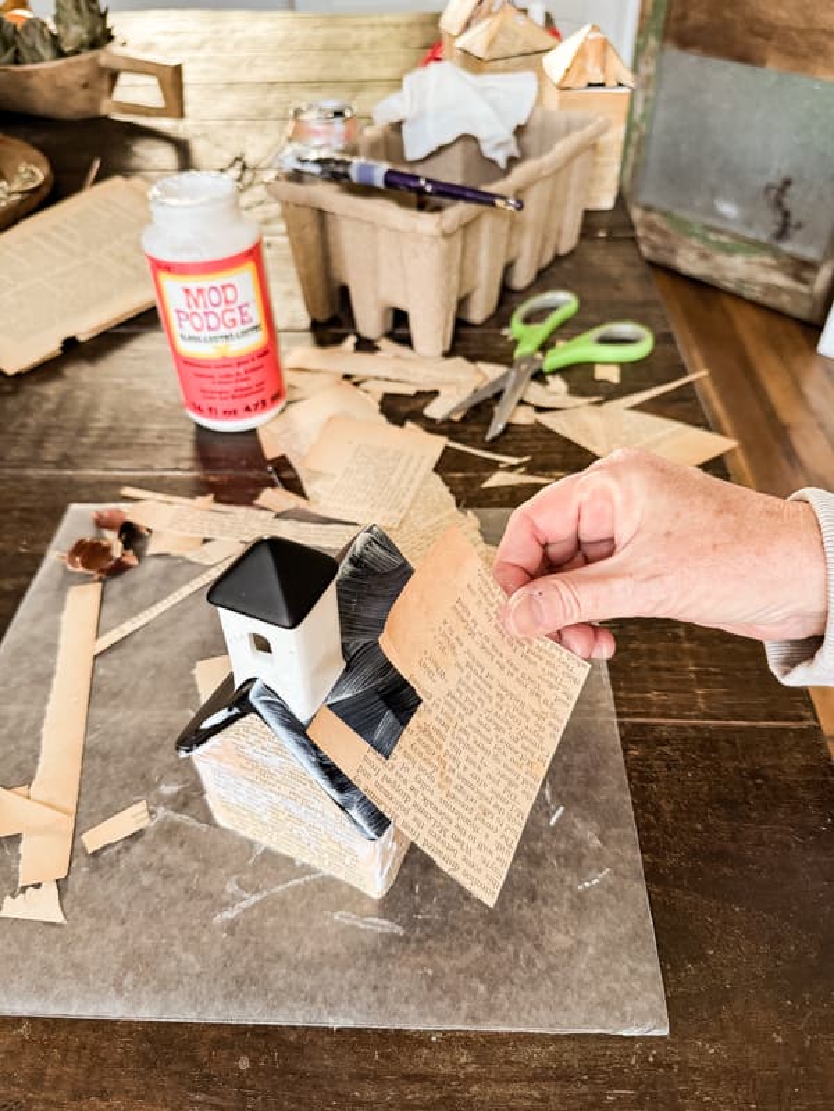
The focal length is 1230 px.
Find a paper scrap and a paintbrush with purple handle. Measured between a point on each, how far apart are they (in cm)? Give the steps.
Paper scrap: at (463, 720), depth ≈ 55.0 cm
Paintbrush with purple handle: at (388, 178), depth ≈ 82.3 cm
Difference across the image ≈ 32.9 cm
Depth difference = 82.3 - 55.0 = 27.3 cm
Total distance = sqrt(difference across the image^2 + depth difference^2) = sqrt(32.9^2 + 27.3^2) = 42.8 cm
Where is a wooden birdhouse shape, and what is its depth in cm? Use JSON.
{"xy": [282, 689], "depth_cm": 50.2}
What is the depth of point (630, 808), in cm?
60.6
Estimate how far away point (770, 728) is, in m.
0.638
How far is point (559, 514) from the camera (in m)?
0.633
